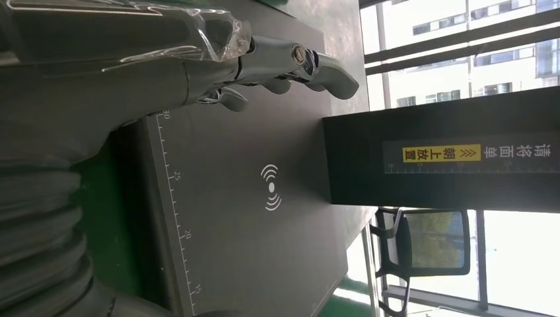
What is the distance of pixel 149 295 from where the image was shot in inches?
8.13
